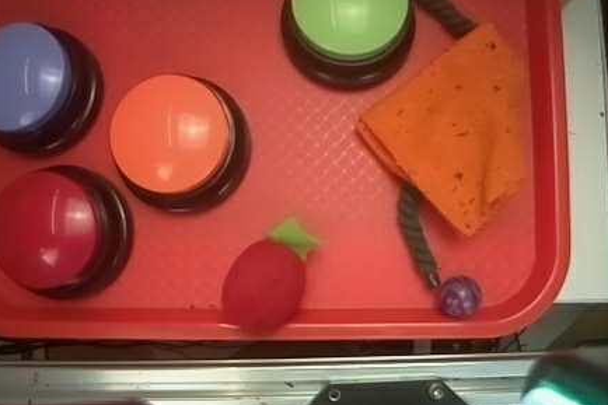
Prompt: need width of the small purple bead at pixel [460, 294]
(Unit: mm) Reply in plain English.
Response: The small purple bead at pixel [460, 294] is approximately 26mm in width.

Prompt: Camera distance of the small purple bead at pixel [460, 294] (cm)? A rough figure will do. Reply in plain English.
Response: The range from the camera to the small purple bead at pixel [460, 294] is 28cm.

